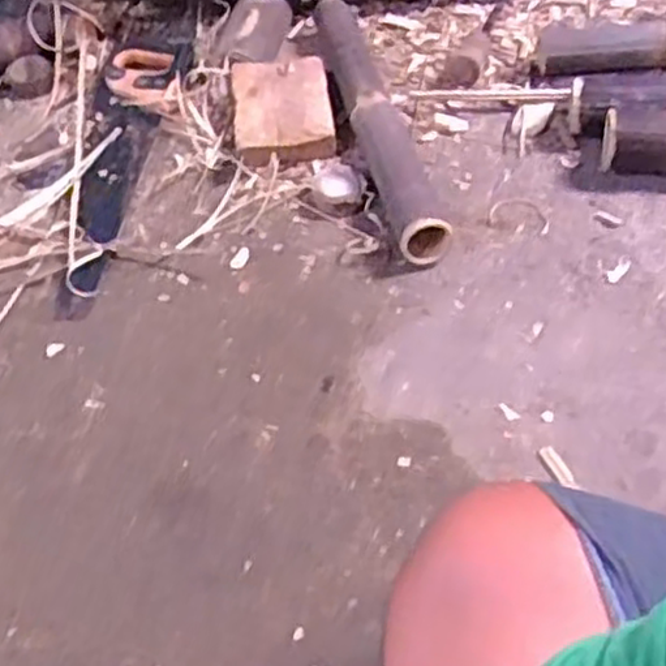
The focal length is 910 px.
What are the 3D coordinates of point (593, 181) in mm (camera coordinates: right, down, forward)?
(286, -166, 986)

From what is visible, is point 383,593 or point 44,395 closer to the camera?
point 383,593

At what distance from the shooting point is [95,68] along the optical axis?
1216 mm

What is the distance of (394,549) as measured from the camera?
28.93 inches

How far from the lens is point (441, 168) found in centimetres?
101.6

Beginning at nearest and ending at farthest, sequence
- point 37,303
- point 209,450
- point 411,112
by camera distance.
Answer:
1. point 209,450
2. point 37,303
3. point 411,112

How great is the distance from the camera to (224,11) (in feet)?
3.918

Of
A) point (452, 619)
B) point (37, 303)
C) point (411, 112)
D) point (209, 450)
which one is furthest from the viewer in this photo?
point (411, 112)

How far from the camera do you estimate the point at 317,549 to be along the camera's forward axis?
0.739m

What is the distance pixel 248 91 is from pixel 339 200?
0.658 ft

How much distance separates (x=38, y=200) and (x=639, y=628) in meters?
0.869

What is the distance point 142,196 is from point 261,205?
0.145 m

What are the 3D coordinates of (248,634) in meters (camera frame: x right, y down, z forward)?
(-0.062, 0.220, 0.703)

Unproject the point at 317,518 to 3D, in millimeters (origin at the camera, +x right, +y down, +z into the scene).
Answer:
(-12, 147, 756)

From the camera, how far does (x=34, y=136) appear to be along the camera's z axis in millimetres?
1131

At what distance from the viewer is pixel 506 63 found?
1132 millimetres

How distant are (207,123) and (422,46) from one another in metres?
0.313

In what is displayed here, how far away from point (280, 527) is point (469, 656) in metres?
0.301

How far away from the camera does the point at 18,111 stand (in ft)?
3.839

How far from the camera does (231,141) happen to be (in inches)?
41.78

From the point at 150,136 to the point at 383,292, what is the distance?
0.389m

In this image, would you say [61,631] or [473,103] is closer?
[61,631]
